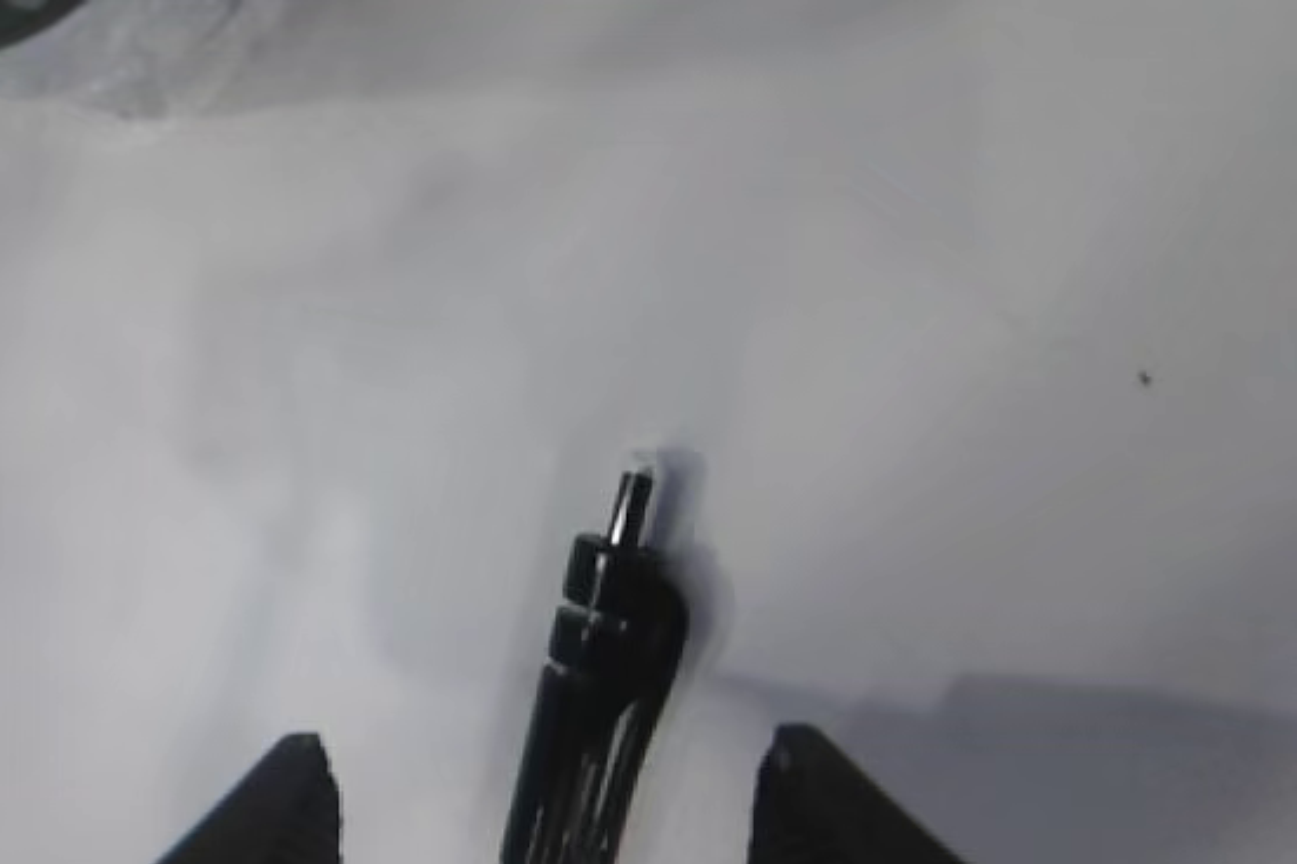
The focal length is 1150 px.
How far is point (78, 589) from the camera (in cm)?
16.1
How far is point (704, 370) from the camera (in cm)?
14.1
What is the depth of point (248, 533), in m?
0.15
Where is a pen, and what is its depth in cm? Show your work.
Position in the image: (620, 622)
Edge pixels: (517, 790), (625, 816)
Size in the image = sqrt((625 - 517)**2 + (816 - 790)**2) = 111 px
Actual size ~ 1.4 cm
Distance = focal length * actual size / size in the image = 1150 * 1.4 / 111 = 14.5 cm
